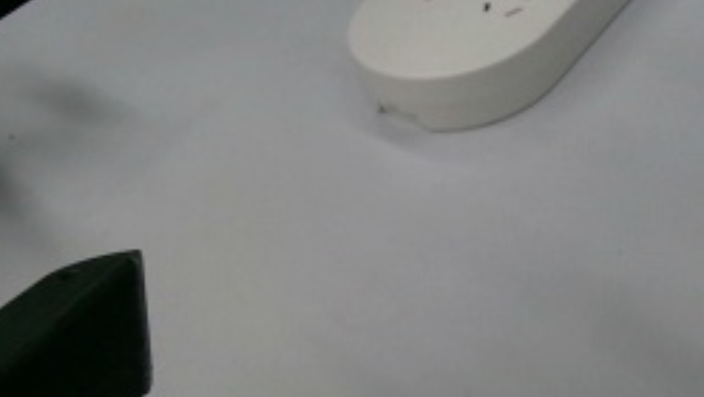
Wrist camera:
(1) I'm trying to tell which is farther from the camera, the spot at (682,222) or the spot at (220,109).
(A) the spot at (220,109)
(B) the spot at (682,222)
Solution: A
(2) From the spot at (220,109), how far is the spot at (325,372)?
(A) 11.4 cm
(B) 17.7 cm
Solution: B
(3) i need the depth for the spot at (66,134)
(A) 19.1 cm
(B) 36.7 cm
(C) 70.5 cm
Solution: B
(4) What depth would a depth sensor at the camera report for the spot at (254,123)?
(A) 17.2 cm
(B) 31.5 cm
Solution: B
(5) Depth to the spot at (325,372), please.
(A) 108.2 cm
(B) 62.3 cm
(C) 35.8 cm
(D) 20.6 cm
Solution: D
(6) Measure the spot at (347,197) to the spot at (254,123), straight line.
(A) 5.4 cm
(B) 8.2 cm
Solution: B
